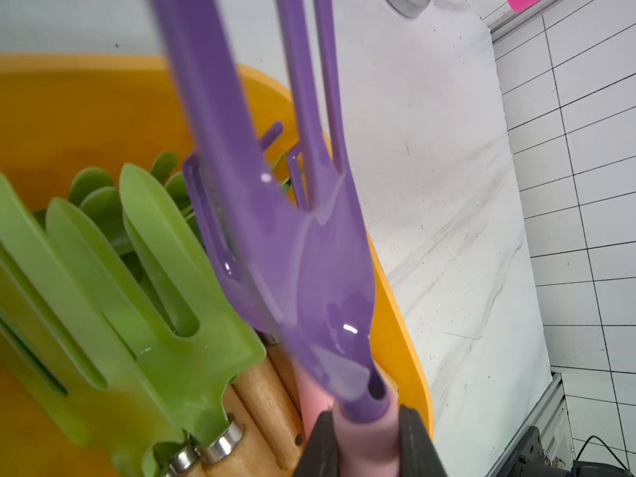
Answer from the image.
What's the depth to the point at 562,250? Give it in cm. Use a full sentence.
Relative to the camera, the point at 562,250 sits at a depth of 54.5 cm.
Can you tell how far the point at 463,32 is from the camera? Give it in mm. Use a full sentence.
Looking through the camera, the point at 463,32 is about 530 mm away.
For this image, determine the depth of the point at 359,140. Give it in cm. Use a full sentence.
The depth of the point at 359,140 is 29.2 cm.
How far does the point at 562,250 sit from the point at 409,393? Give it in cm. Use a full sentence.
From the point at 409,393 to the point at 562,250 it is 55.5 cm.
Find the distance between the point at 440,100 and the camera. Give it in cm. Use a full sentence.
The point at 440,100 lies at roughly 42.1 cm from the camera.
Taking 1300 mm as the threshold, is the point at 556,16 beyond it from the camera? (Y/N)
N
